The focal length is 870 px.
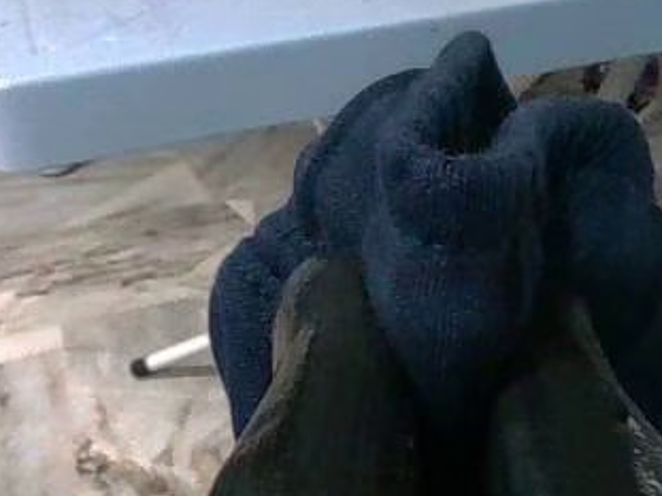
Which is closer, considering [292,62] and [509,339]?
[509,339]

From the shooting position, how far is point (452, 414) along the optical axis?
6.9cm

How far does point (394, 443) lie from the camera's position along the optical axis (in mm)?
64

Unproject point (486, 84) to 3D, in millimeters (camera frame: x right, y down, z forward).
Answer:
(17, -18, 95)

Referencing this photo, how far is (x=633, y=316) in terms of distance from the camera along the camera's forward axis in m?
0.089

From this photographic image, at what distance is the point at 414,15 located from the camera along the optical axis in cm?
41.4

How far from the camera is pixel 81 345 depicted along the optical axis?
130.8 centimetres

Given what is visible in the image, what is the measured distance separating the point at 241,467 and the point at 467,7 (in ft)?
1.283

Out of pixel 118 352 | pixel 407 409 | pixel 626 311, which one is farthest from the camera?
pixel 118 352

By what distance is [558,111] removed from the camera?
0.293ft

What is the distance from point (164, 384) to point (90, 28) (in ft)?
2.882

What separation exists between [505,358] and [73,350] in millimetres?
1299

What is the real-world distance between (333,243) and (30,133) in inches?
11.80

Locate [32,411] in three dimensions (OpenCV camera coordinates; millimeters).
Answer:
(-403, 222, 1195)

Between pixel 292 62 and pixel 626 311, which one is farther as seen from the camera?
pixel 292 62

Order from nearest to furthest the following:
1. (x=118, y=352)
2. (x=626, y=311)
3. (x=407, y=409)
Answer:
(x=407, y=409), (x=626, y=311), (x=118, y=352)

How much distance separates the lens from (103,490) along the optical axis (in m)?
1.081

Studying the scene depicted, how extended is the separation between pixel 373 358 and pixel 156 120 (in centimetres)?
33.5

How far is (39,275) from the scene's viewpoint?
1466 millimetres

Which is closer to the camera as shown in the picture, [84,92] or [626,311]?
[626,311]

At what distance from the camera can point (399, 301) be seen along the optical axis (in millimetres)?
69

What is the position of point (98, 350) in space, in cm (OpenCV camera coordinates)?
(-34.1, 15.0, 129.7)

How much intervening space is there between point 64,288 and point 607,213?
55.87 inches
